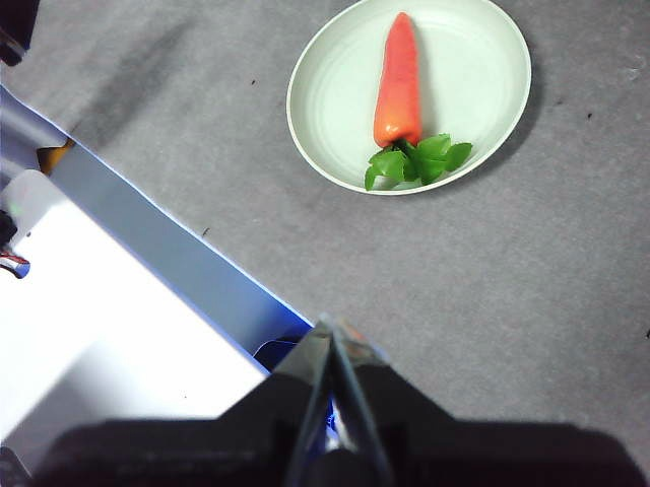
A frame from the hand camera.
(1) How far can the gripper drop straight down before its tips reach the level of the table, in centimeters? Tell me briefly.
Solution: The fingertips are 21.6 centimetres off the table.
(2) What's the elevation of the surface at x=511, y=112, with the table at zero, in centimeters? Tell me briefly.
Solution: Measured up from the table, the surface at x=511, y=112 is at 1.8 centimetres.
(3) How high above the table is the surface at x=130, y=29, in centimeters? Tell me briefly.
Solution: Relative to the table, the height of the surface at x=130, y=29 is 0.0 centimetres.
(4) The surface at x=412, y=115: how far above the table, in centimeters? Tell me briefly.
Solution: Measured up from the table, the surface at x=412, y=115 is at 3.4 centimetres.
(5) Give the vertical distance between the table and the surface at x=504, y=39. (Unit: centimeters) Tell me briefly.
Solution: The surface at x=504, y=39 is 1.8 centimetres above the table.
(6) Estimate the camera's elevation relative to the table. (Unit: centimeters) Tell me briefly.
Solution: The lens's height over the table is 34.6 centimetres.
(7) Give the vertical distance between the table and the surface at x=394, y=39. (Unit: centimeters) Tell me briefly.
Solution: Relative to the table, the height of the surface at x=394, y=39 is 2.6 centimetres.
